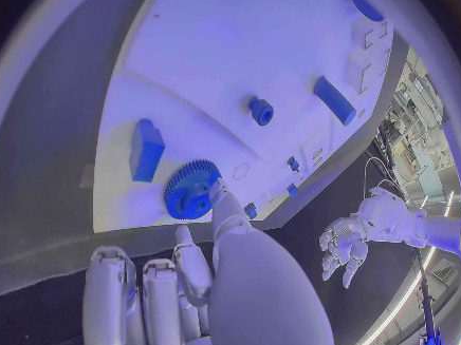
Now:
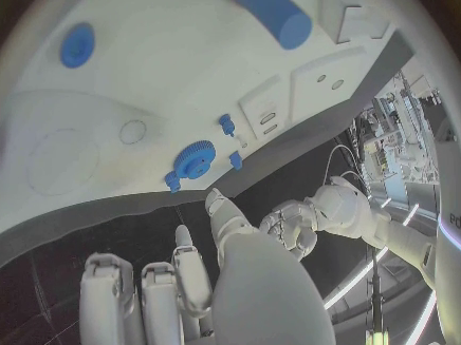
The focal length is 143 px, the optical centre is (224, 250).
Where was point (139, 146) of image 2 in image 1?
[239, 180]
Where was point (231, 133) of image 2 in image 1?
[297, 169]
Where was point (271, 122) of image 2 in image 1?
[319, 156]
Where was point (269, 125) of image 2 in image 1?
[317, 158]
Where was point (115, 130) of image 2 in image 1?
[232, 167]
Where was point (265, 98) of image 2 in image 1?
[317, 140]
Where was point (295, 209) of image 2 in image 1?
[345, 225]
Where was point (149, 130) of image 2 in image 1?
[249, 169]
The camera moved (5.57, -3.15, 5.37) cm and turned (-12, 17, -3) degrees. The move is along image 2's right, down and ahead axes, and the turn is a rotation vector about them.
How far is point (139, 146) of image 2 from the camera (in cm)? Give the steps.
Match in image 1: (239, 180)
Lens distortion: too large to triangulate
Depth ≈ 10.8 cm
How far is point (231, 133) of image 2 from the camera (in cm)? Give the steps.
Match in image 1: (297, 169)
Lens distortion: too large to triangulate
Depth ≈ 14.5 cm
